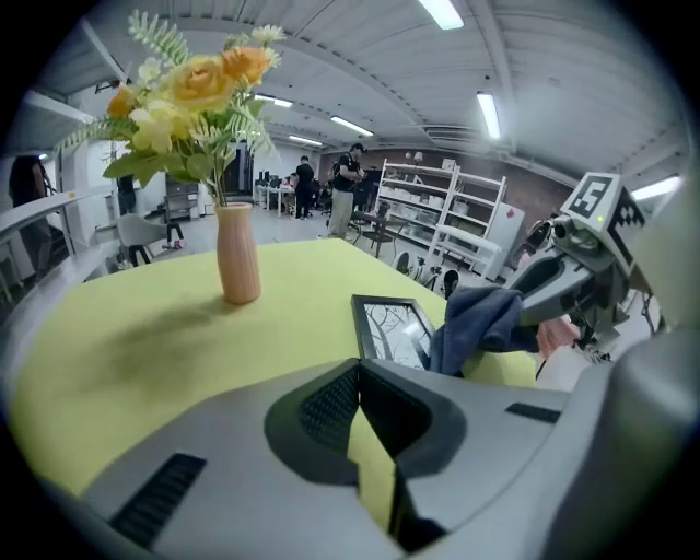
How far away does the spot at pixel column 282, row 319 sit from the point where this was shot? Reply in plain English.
Its depth is about 202 mm.
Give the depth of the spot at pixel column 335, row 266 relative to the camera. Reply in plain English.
Roughly 366 mm from the viewpoint.
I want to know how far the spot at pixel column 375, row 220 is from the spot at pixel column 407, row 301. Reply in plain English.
Best guess: 2125 mm.
